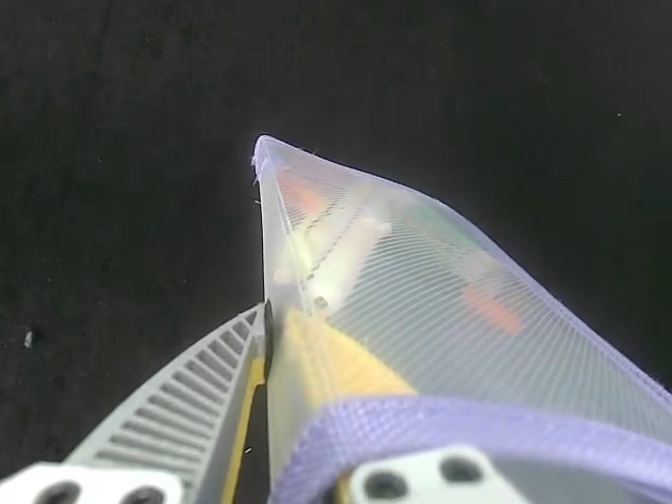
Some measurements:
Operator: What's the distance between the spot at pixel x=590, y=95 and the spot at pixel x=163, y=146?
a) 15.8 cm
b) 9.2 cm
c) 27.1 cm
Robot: c) 27.1 cm
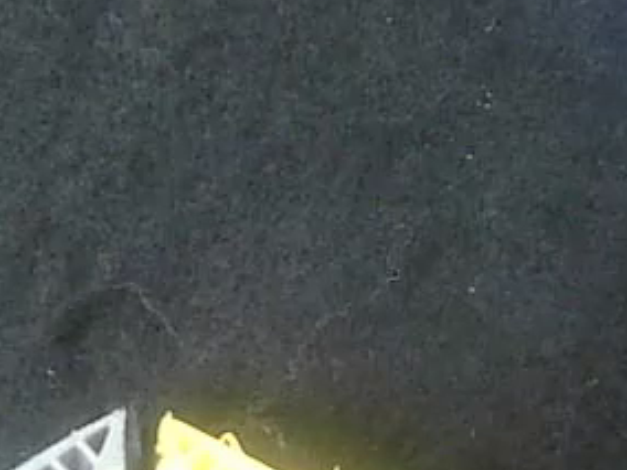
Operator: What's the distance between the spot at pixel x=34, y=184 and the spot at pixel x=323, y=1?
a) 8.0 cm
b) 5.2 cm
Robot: b) 5.2 cm
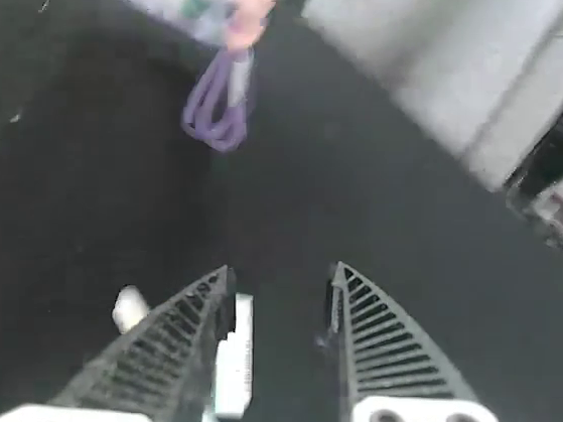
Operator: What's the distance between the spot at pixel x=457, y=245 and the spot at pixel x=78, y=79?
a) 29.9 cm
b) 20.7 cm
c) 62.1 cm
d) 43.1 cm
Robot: a) 29.9 cm
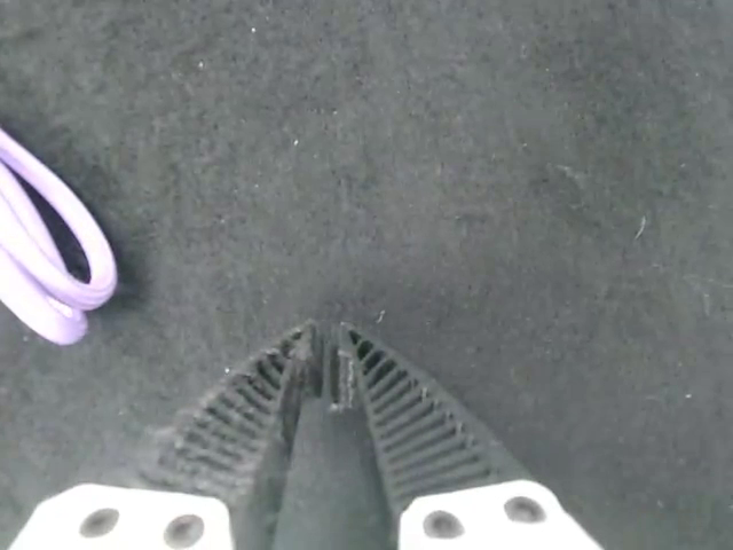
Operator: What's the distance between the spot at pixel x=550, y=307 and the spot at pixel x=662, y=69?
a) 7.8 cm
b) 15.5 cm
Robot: a) 7.8 cm
